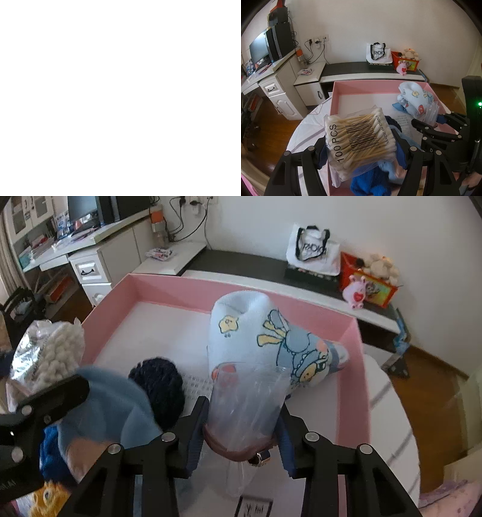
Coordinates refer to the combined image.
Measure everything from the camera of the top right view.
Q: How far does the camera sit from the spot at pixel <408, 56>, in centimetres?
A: ~105 cm
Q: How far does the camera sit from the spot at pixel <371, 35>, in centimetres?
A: ~103 cm
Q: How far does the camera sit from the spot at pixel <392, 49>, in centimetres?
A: ~117 cm
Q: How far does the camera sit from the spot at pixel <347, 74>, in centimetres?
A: ~105 cm
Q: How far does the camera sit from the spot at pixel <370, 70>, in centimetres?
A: ~113 cm
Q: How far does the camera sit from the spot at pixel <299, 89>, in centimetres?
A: ~103 cm
